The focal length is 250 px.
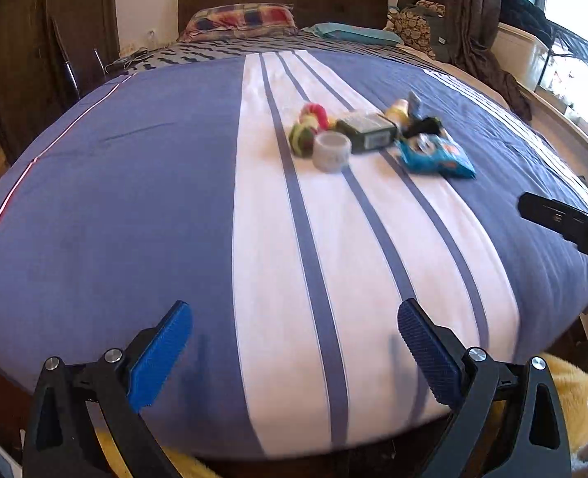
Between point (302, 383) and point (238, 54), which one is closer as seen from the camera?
point (302, 383)

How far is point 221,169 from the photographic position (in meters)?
0.218

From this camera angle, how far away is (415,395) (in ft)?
0.362

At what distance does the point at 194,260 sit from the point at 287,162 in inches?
4.89

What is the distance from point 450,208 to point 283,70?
47.9 cm

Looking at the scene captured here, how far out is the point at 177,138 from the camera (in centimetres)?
26.0

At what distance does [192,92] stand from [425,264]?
1.511 ft

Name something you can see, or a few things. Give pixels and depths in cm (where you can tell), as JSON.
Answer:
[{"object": "clear tape roll", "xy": [331, 151]}, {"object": "blue snack packet", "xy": [434, 156], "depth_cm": 20.8}, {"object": "dark green box", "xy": [368, 132], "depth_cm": 23.1}]

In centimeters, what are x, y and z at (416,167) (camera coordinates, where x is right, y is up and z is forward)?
(11.7, 6.8, 21.6)

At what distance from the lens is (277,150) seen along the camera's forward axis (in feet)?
0.791

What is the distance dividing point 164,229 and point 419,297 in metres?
0.181

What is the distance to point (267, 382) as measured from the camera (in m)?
0.116

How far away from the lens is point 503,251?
0.160 meters

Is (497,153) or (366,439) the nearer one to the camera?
(366,439)

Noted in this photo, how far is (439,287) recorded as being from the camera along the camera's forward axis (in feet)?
0.469

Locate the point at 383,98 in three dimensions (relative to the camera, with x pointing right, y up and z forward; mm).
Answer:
(154, 240, 367)

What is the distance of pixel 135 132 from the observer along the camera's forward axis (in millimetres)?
279

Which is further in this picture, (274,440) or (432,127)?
(432,127)
